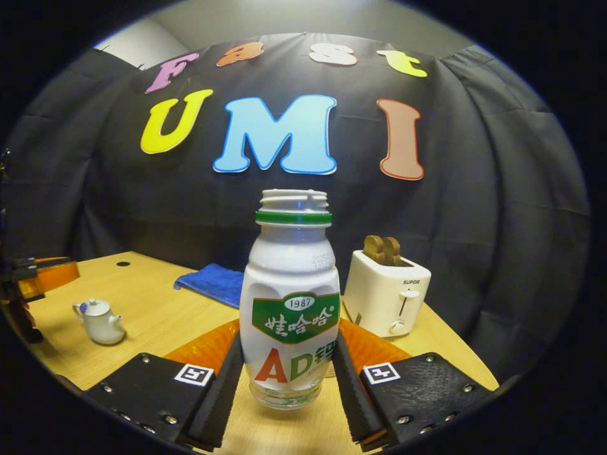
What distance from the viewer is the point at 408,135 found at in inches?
19.18

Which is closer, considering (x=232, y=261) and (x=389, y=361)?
(x=389, y=361)

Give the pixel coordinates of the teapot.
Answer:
(100, 321)

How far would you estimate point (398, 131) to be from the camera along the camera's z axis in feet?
1.596

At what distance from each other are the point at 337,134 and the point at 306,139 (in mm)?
86

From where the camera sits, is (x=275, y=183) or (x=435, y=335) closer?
(x=435, y=335)

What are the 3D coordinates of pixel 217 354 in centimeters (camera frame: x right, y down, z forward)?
(-4.3, 7.5, 7.9)

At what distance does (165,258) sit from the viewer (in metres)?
0.578

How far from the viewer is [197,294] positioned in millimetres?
423

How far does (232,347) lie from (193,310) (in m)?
0.345

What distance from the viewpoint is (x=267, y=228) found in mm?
95

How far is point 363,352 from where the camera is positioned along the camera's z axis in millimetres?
85

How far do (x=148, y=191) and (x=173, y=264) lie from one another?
1.010ft

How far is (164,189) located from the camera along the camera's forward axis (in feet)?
1.726

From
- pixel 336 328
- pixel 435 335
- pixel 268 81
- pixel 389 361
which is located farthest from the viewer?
pixel 268 81

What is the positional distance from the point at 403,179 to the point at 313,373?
0.555 m

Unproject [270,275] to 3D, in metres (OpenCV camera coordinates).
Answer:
(-0.015, 0.025, 0.088)

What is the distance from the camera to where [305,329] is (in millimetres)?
86
